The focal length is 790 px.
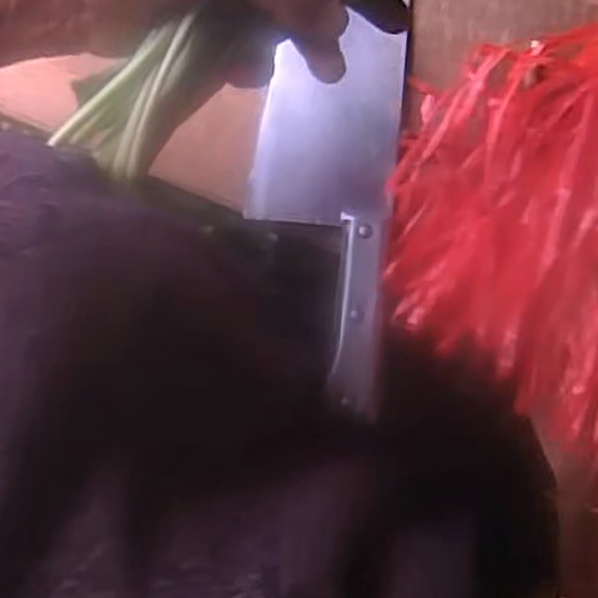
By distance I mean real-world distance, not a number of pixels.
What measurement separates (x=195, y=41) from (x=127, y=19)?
0.091 ft

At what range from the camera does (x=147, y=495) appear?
0.240 metres

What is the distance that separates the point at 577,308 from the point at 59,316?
278mm

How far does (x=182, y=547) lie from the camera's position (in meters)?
0.240

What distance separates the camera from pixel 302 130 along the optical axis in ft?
1.452

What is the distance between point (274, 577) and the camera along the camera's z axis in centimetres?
24.5

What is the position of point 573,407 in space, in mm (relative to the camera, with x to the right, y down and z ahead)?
(139, 52, 408)

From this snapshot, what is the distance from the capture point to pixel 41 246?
0.228m

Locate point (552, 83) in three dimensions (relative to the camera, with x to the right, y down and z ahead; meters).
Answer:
(0.141, -0.120, 0.419)

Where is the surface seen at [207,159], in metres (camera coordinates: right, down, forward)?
(-0.052, -0.081, 0.445)

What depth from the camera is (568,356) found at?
1.336 feet

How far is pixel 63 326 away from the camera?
0.226m

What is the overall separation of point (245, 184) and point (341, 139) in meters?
0.061

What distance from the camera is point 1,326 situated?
0.708ft

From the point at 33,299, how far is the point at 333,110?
266 mm

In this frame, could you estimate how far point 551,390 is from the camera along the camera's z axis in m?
0.410
